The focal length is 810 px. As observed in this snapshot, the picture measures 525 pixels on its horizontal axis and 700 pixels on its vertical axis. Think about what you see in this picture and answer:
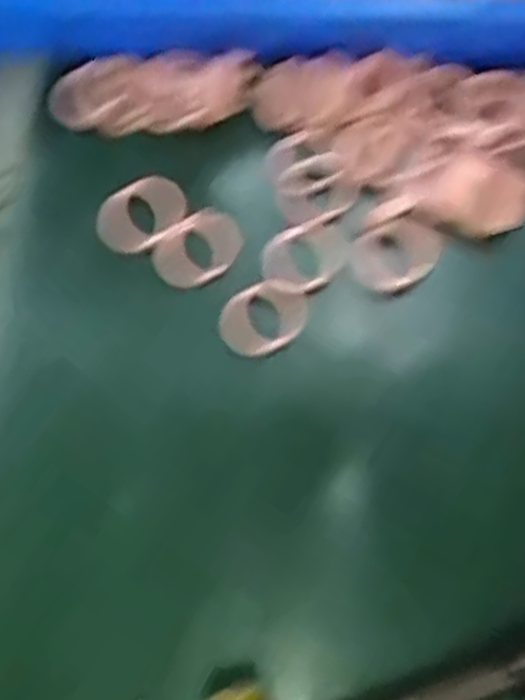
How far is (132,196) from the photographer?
0.34 meters

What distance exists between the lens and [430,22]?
1.011 feet

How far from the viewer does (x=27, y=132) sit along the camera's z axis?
0.36 meters

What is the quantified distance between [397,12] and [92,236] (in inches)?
6.06

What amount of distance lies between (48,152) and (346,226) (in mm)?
141

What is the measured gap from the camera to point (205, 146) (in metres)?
0.36

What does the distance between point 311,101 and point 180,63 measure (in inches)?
2.28

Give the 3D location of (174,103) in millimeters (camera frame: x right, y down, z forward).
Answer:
(-37, -105, 339)

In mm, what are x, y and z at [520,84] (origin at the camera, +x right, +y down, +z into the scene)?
(109, -112, 330)

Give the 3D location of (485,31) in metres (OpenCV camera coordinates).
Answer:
(0.087, -0.124, 0.305)

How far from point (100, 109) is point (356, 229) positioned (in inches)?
4.76

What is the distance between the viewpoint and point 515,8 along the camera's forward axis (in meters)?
0.29

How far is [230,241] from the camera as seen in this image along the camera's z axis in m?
0.34

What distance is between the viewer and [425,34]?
0.32m

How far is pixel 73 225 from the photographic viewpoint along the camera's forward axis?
339mm

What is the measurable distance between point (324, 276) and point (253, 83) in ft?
0.31

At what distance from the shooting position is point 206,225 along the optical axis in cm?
34.0

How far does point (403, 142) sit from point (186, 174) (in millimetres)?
102
